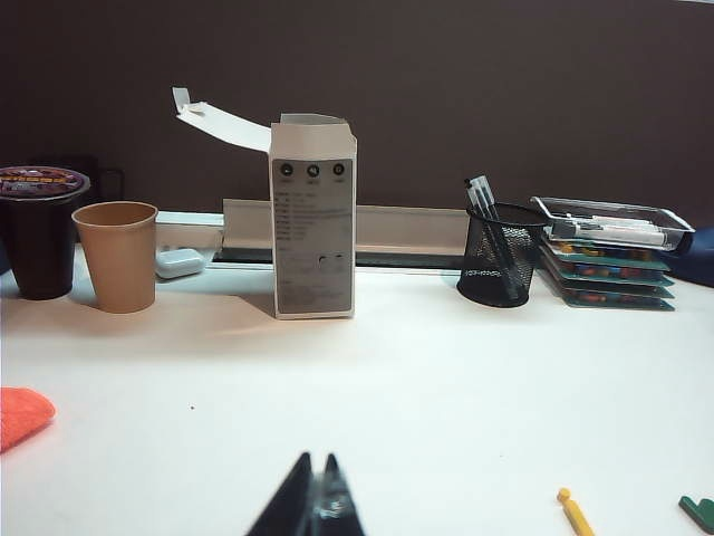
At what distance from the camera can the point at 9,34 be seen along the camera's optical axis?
61.1 cm

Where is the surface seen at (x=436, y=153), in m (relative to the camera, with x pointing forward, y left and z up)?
(0.721, -0.100, 0.165)

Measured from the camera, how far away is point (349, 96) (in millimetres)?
677

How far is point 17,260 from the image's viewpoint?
0.49 meters

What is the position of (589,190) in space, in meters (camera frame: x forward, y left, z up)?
(0.771, -0.338, 0.120)

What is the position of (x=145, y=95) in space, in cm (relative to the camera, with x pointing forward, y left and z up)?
(65.6, 28.4, 22.4)

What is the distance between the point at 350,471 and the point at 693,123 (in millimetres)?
723

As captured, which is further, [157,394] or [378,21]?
[378,21]

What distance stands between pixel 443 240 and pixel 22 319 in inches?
20.53

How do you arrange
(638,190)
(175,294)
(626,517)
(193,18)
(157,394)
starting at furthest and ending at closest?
1. (638,190)
2. (193,18)
3. (175,294)
4. (157,394)
5. (626,517)

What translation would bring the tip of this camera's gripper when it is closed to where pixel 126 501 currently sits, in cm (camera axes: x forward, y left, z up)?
(20.6, 13.3, -9.9)

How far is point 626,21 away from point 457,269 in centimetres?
39.5

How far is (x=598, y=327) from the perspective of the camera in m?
0.54

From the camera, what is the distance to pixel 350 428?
372mm

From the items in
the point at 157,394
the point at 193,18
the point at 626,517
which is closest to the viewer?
the point at 626,517

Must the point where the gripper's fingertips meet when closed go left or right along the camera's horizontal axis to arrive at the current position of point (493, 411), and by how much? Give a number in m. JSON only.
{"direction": "right", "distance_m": 0.110}

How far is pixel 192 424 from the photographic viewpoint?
0.36m

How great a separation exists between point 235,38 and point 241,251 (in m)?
0.27

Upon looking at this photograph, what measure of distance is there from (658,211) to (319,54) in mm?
489

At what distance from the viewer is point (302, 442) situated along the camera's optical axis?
1.166ft

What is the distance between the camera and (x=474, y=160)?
0.73 m

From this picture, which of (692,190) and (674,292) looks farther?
(692,190)

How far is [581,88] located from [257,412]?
0.61m

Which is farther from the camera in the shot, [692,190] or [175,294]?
[692,190]

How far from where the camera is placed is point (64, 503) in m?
0.30

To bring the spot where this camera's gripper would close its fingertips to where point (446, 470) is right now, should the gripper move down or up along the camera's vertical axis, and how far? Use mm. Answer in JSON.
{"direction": "down", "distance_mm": 97}

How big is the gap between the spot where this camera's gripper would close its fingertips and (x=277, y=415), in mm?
298
